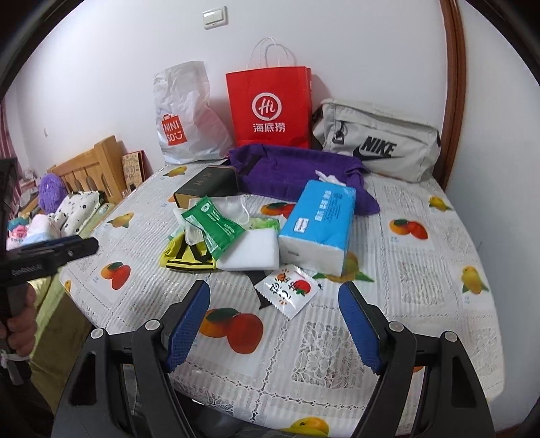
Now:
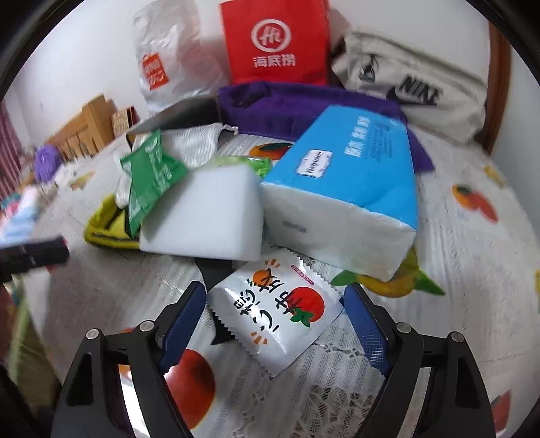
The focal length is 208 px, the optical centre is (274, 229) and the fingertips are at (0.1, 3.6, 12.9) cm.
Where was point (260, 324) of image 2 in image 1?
[282, 296]
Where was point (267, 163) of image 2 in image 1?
[277, 222]
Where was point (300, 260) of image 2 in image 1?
[298, 268]
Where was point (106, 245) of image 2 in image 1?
[180, 267]
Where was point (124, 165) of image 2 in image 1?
[186, 218]
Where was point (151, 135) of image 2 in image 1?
[201, 200]
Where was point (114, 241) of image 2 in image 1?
[187, 264]
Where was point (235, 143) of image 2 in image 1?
[250, 202]
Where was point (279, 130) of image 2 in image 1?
[278, 194]
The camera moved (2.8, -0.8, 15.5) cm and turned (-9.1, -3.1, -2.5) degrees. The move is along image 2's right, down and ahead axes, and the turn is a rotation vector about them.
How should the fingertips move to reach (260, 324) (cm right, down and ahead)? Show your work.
Same point in image 1: (282, 296)
Lens distortion: small
With the camera's turn undone = (282, 296) rotated by (9.1, 3.1, 2.5) degrees = (291, 262)
Disparity in y = 262 - 324 = -62 px
Pixels from centre = 262 - 229 = 33 px
Depth = (focal length * move down - pixels from centre * move ahead) / disparity = (208 * (-0.8) - 33 * 15.5) / (-62) = (-166.4 - 511.5) / (-62) = -677.9 / (-62) = 10.9 cm
Right of the camera ~ -0.8 cm
Down from the camera ~ 5.4 cm
Offset = (right, down, depth) - fingertips = (-0.8, 5.4, 10.9) - (0.1, 3.6, 12.9) = (-0.9, 1.8, -2.0) cm
Between the fingers? maybe
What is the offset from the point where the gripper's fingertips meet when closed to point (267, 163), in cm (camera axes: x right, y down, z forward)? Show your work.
Same point in image 1: (277, 222)
Lens distortion: too large to triangulate
Depth by eye ~ 16.2 cm
Right of the camera ~ -0.6 cm
Down from the camera ~ -5.3 cm
Offset = (right, down, depth) - fingertips = (-0.6, -5.3, 16.2) - (0.1, 3.6, 12.9) = (-0.7, -8.9, 3.3) cm
Between the fingers? no
